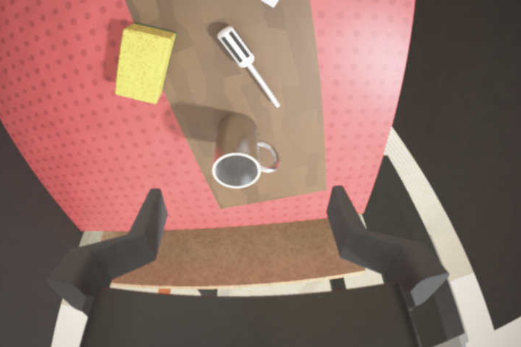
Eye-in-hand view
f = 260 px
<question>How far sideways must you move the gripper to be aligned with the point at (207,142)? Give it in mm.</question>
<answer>left 65mm</answer>
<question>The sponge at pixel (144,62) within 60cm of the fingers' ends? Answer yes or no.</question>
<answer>yes</answer>
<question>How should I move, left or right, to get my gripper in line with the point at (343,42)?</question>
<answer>right</answer>
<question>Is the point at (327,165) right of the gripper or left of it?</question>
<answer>right</answer>
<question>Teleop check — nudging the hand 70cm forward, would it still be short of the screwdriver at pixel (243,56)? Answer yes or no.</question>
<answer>no</answer>
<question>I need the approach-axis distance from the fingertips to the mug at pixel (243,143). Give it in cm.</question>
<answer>approx. 24.1cm</answer>
